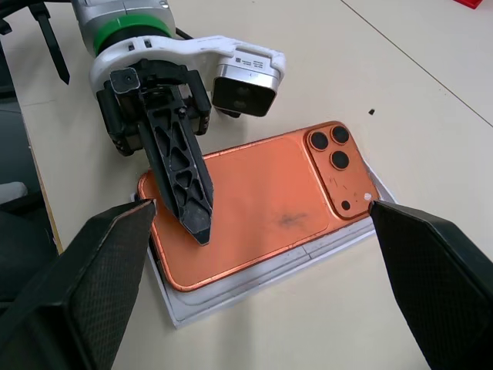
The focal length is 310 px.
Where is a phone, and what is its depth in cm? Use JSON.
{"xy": [288, 189], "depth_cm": 20.2}
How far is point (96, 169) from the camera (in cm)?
22.7
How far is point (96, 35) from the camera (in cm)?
17.8
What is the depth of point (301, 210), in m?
0.198
